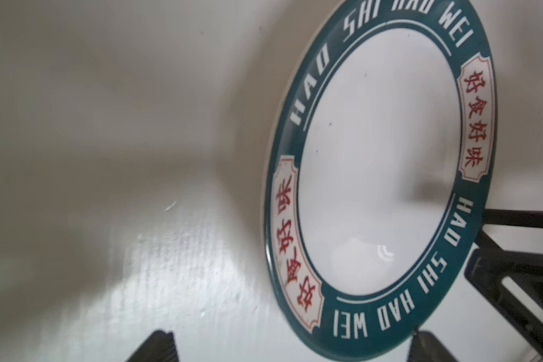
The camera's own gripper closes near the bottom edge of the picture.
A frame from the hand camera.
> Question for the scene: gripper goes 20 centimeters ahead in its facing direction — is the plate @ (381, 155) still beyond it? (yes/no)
No
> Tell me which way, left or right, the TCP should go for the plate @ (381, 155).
Right
